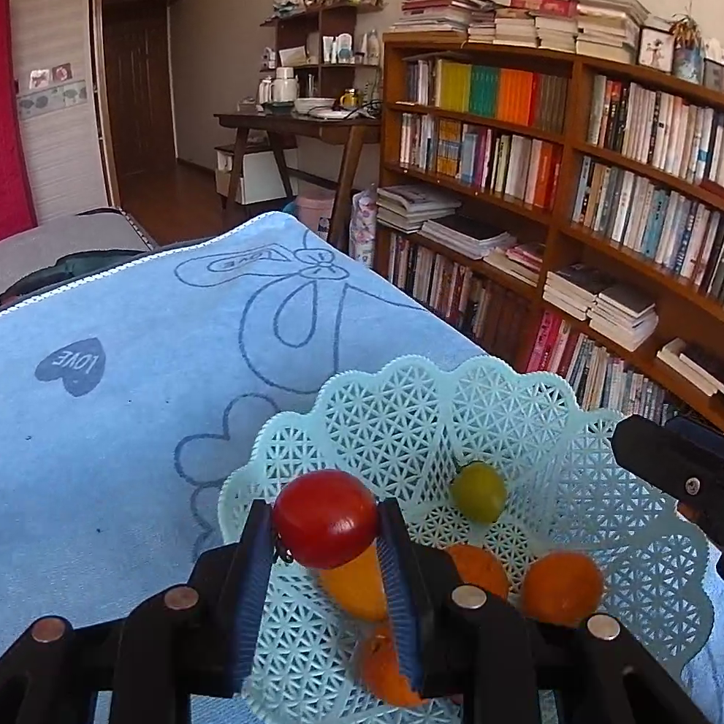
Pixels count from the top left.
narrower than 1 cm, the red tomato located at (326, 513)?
no
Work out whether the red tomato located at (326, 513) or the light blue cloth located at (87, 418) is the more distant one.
The light blue cloth sits farther back.
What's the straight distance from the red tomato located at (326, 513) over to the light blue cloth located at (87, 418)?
0.231 m or so.
